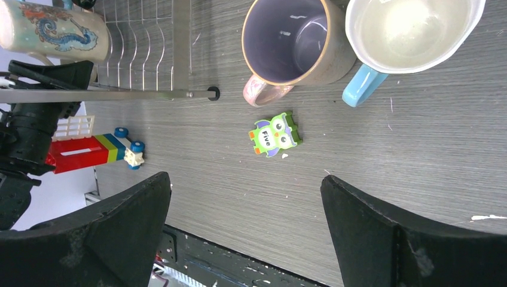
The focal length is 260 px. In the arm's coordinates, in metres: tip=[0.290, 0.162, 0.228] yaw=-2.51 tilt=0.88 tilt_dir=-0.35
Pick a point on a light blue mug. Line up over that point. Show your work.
Light blue mug: pixel (407, 34)
Spot straight below the gripper: (343, 135)
Offset right in the picture ≈ 0.061 m
Offset up in the picture ≈ 0.110 m
Picture right, in the arm's axes = (cos(yaw), sin(yaw)) = (cos(-2.51), sin(-2.51)) = (-0.807, -0.590)
Picture up, in the arm's axes = (-sin(yaw), cos(yaw)) = (0.590, -0.807)
Move = offset right × picture right + offset up × picture up = 0.061 × (-0.807, -0.590) + 0.110 × (0.590, -0.807) = (0.016, -0.125) m
New position = tip + move = (0.290, 0.162) + (0.016, -0.125) = (0.306, 0.037) m
Distance to move = √(0.016² + (-0.125)²) = 0.126 m
Already lined up (within 0.02 m)? 0.126 ≥ 0.02, so no
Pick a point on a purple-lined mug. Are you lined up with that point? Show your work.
Purple-lined mug: pixel (298, 52)
Spot straight below the gripper: (343, 135)
Offset right in the picture ≈ -0.059 m
Offset up in the picture ≈ 0.104 m
Picture right, in the arm's axes = (cos(yaw), sin(yaw)) = (cos(-2.51), sin(-2.51)) = (-0.807, -0.590)
Picture up, in the arm's axes = (-sin(yaw), cos(yaw)) = (0.590, -0.807)
Move = offset right × picture right + offset up × picture up = -0.059 × (-0.807, -0.590) + 0.104 × (0.590, -0.807) = (0.109, -0.049) m
New position = tip + move = (0.290, 0.162) + (0.109, -0.049) = (0.399, 0.113) m
Distance to move = √(0.109² + (-0.049)²) = 0.120 m
Lined up (within 0.02 m)? 0.120 ≥ 0.02, so no
